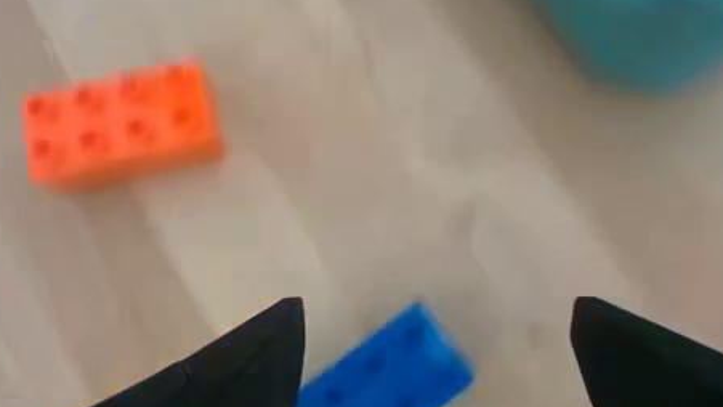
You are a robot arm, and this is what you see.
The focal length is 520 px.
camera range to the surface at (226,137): 8.0 inches
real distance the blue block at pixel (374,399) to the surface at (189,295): 3.0 inches
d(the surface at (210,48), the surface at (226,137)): 1.5 inches
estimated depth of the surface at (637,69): 7.3 inches
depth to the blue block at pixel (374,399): 6.3 inches
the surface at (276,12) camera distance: 8.5 inches
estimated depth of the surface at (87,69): 8.3 inches
